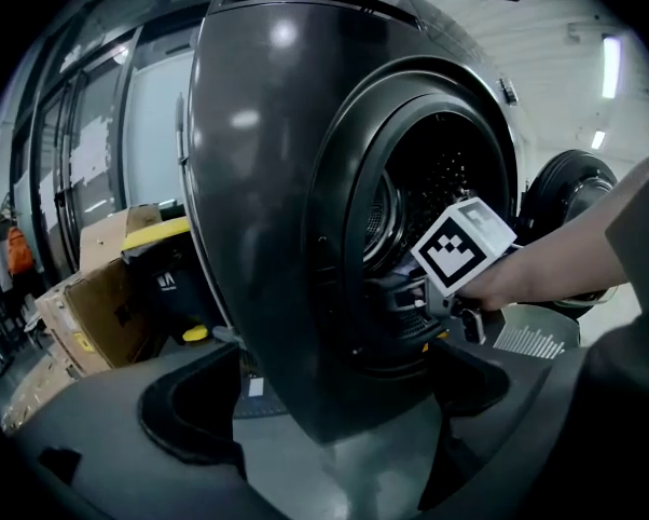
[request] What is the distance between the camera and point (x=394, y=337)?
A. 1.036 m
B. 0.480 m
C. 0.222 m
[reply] C.
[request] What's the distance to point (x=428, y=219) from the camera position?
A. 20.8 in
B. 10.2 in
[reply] A.
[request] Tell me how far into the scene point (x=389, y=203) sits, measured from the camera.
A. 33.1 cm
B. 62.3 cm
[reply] B.
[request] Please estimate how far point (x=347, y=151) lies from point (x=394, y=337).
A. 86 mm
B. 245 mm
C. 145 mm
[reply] B.
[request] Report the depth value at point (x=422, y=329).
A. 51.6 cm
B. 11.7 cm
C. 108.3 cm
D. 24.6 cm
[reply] D.
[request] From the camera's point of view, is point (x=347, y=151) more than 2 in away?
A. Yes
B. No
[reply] A.
